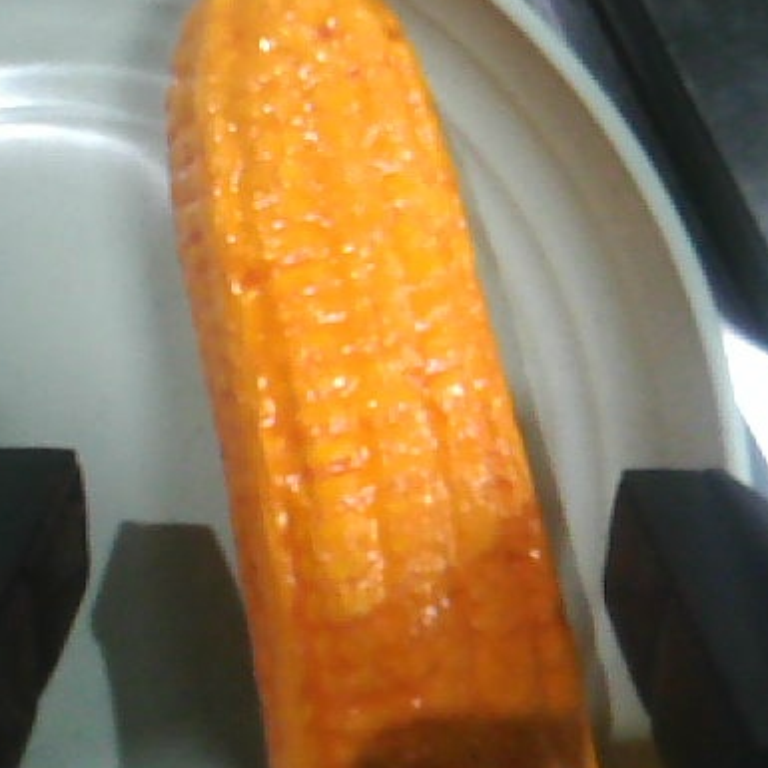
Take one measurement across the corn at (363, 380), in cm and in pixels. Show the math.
Actual size ≈ 3.6 cm
Endpoints: (213, 406), (498, 357)
Apparent size = sqrt((498 - 213)^2 + (406 - 357)^2) = 289 px
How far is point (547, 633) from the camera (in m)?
0.114
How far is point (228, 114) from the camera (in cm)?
12.0
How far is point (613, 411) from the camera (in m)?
0.141
